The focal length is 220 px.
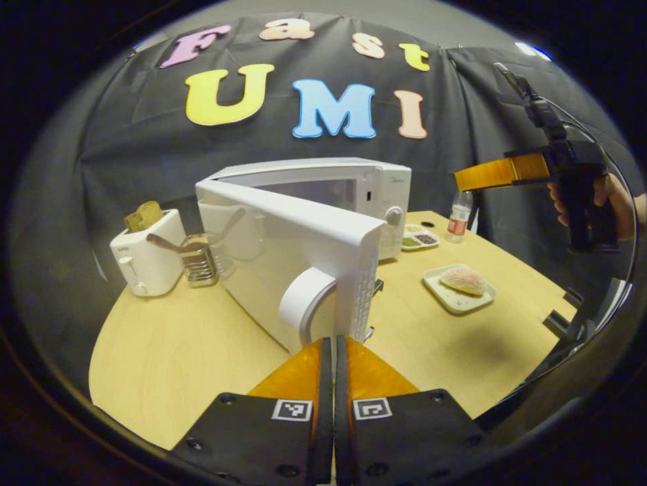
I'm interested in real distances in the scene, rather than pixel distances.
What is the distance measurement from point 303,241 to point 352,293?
0.174ft

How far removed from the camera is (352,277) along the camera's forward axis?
132 mm

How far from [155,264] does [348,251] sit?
1.512 ft

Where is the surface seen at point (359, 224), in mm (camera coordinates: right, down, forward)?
(22, -13, 132)

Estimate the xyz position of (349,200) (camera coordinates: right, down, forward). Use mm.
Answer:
(58, -109, 478)

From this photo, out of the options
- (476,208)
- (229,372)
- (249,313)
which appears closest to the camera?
(229,372)

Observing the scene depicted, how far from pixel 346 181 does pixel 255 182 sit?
7.89 inches

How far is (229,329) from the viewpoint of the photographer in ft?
1.125

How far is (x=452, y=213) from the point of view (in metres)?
0.631

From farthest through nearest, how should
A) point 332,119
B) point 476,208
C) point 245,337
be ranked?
point 476,208, point 332,119, point 245,337

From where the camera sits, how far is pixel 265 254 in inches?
8.03

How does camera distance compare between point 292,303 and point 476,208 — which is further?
point 476,208

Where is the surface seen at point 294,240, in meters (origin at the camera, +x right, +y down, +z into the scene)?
(-0.022, -0.002, 0.159)

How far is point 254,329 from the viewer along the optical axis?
1.149ft

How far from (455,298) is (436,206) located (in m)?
0.827

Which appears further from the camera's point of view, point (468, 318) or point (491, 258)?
point (491, 258)

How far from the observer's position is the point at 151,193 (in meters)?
0.573

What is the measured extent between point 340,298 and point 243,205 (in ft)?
0.437

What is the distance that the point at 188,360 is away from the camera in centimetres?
25.8

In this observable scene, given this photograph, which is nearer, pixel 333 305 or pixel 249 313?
pixel 333 305

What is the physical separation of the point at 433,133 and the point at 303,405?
1.268 metres

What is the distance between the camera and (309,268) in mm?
160

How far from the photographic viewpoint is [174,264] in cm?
45.1
